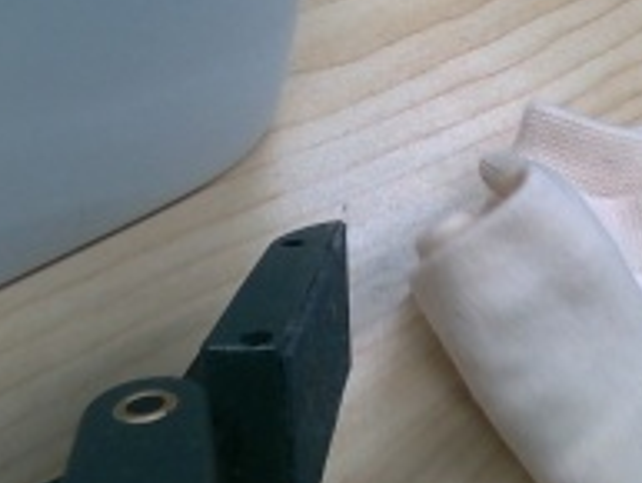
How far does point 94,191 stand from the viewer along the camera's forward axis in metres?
0.133

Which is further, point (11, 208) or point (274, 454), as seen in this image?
point (11, 208)

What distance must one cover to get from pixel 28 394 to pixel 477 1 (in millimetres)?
150

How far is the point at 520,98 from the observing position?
185 mm

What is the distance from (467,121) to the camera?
17.9 cm

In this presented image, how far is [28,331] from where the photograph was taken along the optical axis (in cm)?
14.1

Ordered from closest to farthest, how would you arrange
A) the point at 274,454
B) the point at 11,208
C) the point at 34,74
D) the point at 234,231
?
1. the point at 274,454
2. the point at 34,74
3. the point at 11,208
4. the point at 234,231

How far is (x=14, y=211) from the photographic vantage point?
0.124m

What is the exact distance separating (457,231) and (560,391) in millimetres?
32

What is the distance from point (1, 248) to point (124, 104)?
0.113 ft

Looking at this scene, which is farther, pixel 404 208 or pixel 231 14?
pixel 404 208

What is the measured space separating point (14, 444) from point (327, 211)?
0.073m

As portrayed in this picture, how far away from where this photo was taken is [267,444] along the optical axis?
72mm

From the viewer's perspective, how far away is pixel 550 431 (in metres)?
0.109

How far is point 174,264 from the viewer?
5.92 inches

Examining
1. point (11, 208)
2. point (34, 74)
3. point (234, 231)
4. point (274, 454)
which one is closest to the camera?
point (274, 454)

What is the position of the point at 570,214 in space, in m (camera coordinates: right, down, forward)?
(0.043, -0.005, 0.119)

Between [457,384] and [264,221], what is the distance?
0.053 metres

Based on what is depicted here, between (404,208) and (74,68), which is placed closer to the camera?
(74,68)

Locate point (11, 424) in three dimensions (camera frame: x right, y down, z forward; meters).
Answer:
(-0.051, 0.031, 0.132)

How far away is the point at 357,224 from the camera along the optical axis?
16.0 cm

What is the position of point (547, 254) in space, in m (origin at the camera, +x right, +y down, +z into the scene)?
(0.038, 0.002, 0.117)
